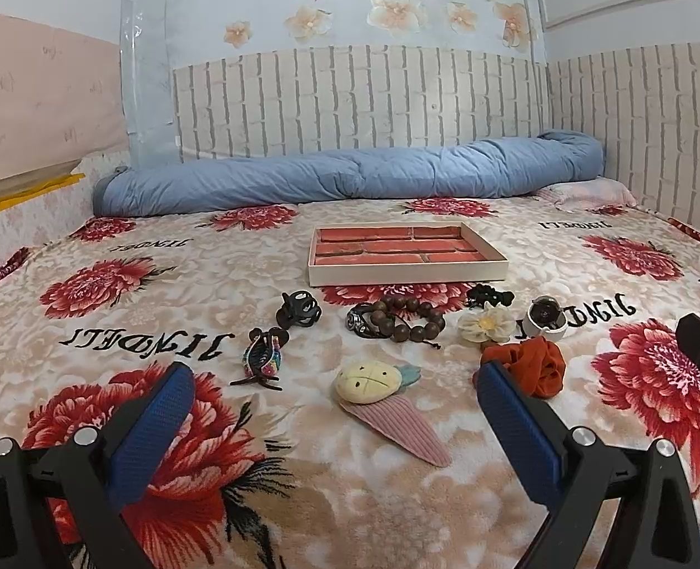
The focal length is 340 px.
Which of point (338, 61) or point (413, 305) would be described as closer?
point (413, 305)

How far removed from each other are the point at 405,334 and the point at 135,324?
369 mm

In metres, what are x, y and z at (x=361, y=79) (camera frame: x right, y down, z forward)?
(0.058, -0.891, 1.304)

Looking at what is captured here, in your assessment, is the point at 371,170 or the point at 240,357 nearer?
the point at 240,357

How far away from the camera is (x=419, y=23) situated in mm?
1196

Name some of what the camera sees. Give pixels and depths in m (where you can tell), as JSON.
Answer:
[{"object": "shallow cream tray", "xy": [406, 273], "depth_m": 0.522}, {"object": "cream fabric flower", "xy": [487, 326], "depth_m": 0.376}, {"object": "floral blanket", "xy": [112, 282], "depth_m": 0.544}, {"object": "wooden bead bracelet", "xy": [401, 321]}, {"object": "pineapple hair clip", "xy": [384, 398], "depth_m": 0.273}, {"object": "orange scrunchie", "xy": [534, 365], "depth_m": 0.255}]

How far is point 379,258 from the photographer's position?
622 mm

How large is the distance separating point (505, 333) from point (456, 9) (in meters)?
1.584

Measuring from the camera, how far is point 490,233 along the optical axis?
0.717 metres

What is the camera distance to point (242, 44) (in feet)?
3.899

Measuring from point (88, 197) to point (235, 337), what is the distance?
1.093m

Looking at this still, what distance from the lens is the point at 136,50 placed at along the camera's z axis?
1.099 m

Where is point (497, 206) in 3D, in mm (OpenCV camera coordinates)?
(471, -241, 999)

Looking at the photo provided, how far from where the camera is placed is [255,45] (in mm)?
1198

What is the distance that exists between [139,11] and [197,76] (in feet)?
1.749

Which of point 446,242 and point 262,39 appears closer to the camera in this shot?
point 446,242

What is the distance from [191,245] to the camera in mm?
741

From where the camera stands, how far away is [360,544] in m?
0.167
